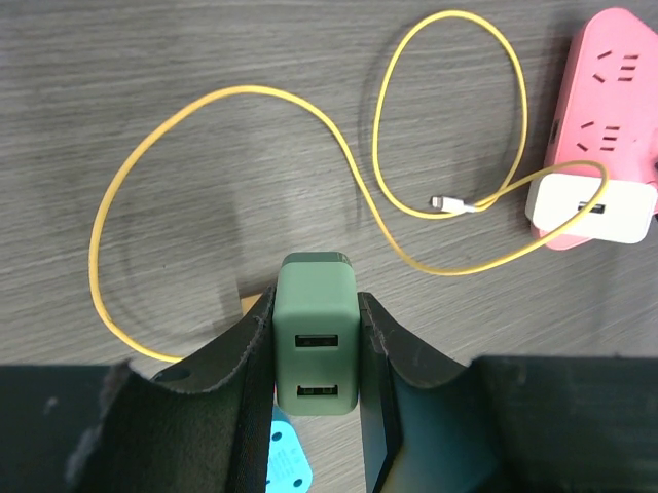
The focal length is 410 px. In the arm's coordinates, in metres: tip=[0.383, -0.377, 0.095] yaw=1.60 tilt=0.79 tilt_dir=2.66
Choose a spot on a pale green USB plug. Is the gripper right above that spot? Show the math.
Pale green USB plug: at (316, 317)
Going straight down, the gripper lands at: (260, 257)
Error right in the picture ≈ -0.015 m, after correcting for the viewing angle (in raw pixels, the point is right of the landing spot)
Error up in the picture ≈ 0.005 m, after correcting for the viewing angle (in raw pixels, the point is below the landing spot)
Picture right, in the arm's axes = (cos(yaw), sin(yaw)) = (cos(1.60), sin(1.60)) = (-0.029, 1.000)
Picture up, in the arm's axes = (-sin(yaw), cos(yaw)) = (-1.000, -0.029)
Move = error right · picture right + error up · picture up = -0.015 · (-0.029, 1.000) + 0.005 · (-1.000, -0.029) = (-0.005, -0.015) m
New position = tip + move = (0.383, -0.377) + (-0.005, -0.015) = (0.378, -0.392) m
Length of the move = √((-0.005)² + (-0.015)²) = 0.016 m
Lined up (within 0.02 m)? 0.016 < 0.02, so yes
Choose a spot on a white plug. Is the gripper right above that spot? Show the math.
White plug: at (620, 218)
Going straight down, the gripper lands at: (260, 257)
Error right in the picture ≈ 0.167 m
Error up in the picture ≈ 0.021 m
Picture right, in the arm's axes = (cos(yaw), sin(yaw)) = (cos(1.60), sin(1.60)) = (-0.029, 1.000)
Picture up, in the arm's axes = (-sin(yaw), cos(yaw)) = (-1.000, -0.029)
Move = error right · picture right + error up · picture up = 0.167 · (-0.029, 1.000) + 0.021 · (-1.000, -0.029) = (-0.026, 0.166) m
New position = tip + move = (0.383, -0.377) + (-0.026, 0.166) = (0.357, -0.211) m
Length of the move = √((-0.026)² + 0.166²) = 0.168 m
Lined up (within 0.02 m)? 0.168 ≥ 0.02, so no
